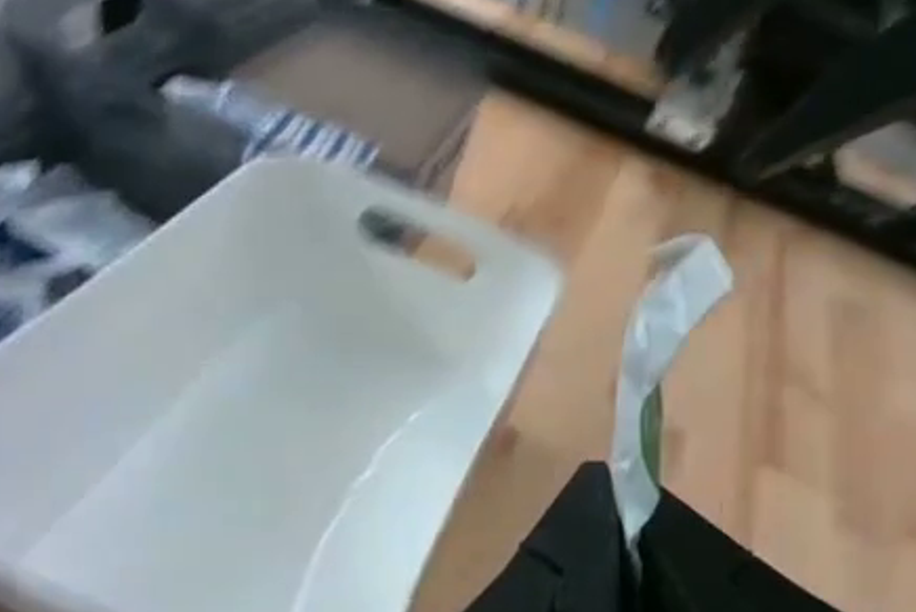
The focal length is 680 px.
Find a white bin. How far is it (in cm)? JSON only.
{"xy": [263, 394], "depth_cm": 29.7}
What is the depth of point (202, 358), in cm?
28.9
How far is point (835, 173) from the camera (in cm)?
58.0
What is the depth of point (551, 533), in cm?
8.1
